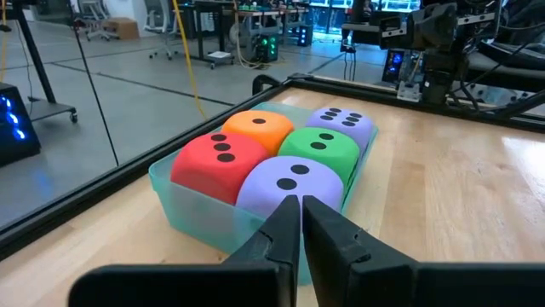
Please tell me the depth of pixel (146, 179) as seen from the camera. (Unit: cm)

36.4 centimeters.

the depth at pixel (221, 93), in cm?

345.2 centimeters.

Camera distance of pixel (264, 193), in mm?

229 millimeters.

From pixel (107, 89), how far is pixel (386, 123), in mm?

3642 millimeters.

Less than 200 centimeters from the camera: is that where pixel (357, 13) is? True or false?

True.

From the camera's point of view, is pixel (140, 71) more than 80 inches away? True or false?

True.

